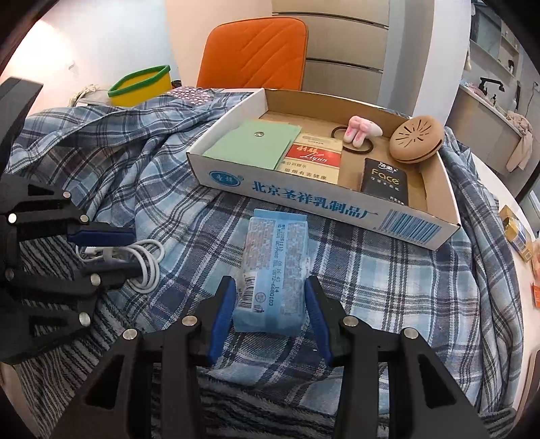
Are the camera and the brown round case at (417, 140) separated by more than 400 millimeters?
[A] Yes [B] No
[B] No
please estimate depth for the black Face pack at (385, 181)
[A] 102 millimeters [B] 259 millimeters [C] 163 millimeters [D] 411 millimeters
[C] 163 millimeters
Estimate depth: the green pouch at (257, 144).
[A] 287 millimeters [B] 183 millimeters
[B] 183 millimeters
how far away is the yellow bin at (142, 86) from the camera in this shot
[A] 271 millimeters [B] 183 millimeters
[A] 271 millimeters
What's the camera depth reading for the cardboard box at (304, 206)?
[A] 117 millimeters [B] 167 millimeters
[B] 167 millimeters
